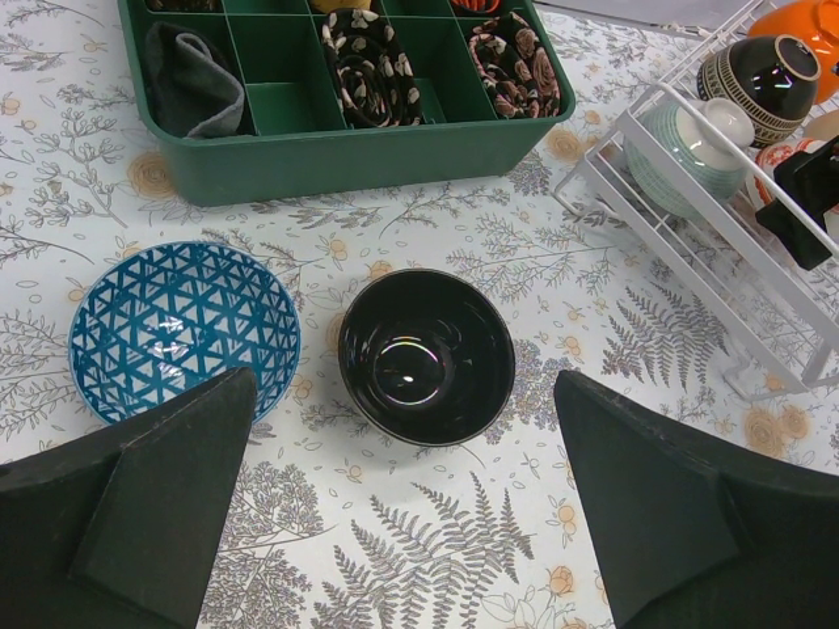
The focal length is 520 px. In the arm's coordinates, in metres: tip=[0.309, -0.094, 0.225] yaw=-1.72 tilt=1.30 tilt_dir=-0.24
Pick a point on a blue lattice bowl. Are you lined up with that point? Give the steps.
Blue lattice bowl: pixel (184, 328)
Going straight down, the gripper lands at: (311, 467)
Gap right in the image ≈ -0.088 m
Gap up in the image ≈ 0.079 m
Image right, in the arm's axes = (cos(yaw), sin(yaw)) = (cos(-1.72), sin(-1.72)) = (-0.149, -0.989)
Image up, in the arm's axes = (-sin(yaw), cos(yaw)) = (0.989, -0.149)
Move = gap right × image right + gap up × image up = -0.088 × (-0.149, -0.989) + 0.079 × (0.989, -0.149) = (0.091, 0.075) m
New position = tip + move = (0.309, -0.094) + (0.091, 0.075) = (0.400, -0.019) m
Length of the move = √(0.091² + 0.075²) = 0.118 m
Lined up (within 0.02 m)? 0.118 ≥ 0.02, so no
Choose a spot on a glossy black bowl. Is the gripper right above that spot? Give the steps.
Glossy black bowl: pixel (426, 354)
Going straight down, the gripper lands at: (311, 467)
Gap right in the image ≈ 0.071 m
Gap up in the image ≈ 0.077 m
Image right, in the arm's axes = (cos(yaw), sin(yaw)) = (cos(-1.72), sin(-1.72)) = (-0.149, -0.989)
Image up, in the arm's axes = (-sin(yaw), cos(yaw)) = (0.989, -0.149)
Move = gap right × image right + gap up × image up = 0.071 × (-0.149, -0.989) + 0.077 × (0.989, -0.149) = (0.066, -0.082) m
New position = tip + move = (0.309, -0.094) + (0.066, -0.082) = (0.375, -0.176) m
Length of the move = √(0.066² + (-0.082)²) = 0.105 m
Lined up (within 0.02 m)? 0.105 ≥ 0.02, so no
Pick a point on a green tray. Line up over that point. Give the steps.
Green tray: pixel (328, 144)
Going straight down, the gripper lands at: (311, 467)
Gap right in the image ≈ -0.015 m (measured parallel to the ground, though from here the point appears right of the landing spot)
Gap up in the image ≈ 0.188 m
Image right, in the arm's axes = (cos(yaw), sin(yaw)) = (cos(-1.72), sin(-1.72)) = (-0.149, -0.989)
Image up, in the arm's axes = (-sin(yaw), cos(yaw)) = (0.989, -0.149)
Move = gap right × image right + gap up × image up = -0.015 × (-0.149, -0.989) + 0.188 × (0.989, -0.149) = (0.188, -0.013) m
New position = tip + move = (0.309, -0.094) + (0.188, -0.013) = (0.497, -0.107) m
Length of the move = √(0.188² + (-0.013)²) = 0.188 m
Lined up to begin with (within 0.02 m)? 0.188 ≥ 0.02, so no
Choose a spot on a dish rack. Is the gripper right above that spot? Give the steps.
Dish rack: pixel (682, 243)
Going straight down, the gripper lands at: (311, 467)
Gap right in the image ≈ 0.300 m
Gap up in the image ≈ 0.197 m
Image right, in the arm's axes = (cos(yaw), sin(yaw)) = (cos(-1.72), sin(-1.72)) = (-0.149, -0.989)
Image up, in the arm's axes = (-sin(yaw), cos(yaw)) = (0.989, -0.149)
Move = gap right × image right + gap up × image up = 0.300 × (-0.149, -0.989) + 0.197 × (0.989, -0.149) = (0.150, -0.326) m
New position = tip + move = (0.309, -0.094) + (0.150, -0.326) = (0.459, -0.420) m
Length of the move = √(0.150² + (-0.326)²) = 0.359 m
Lined up (within 0.02 m)? 0.359 ≥ 0.02, so no
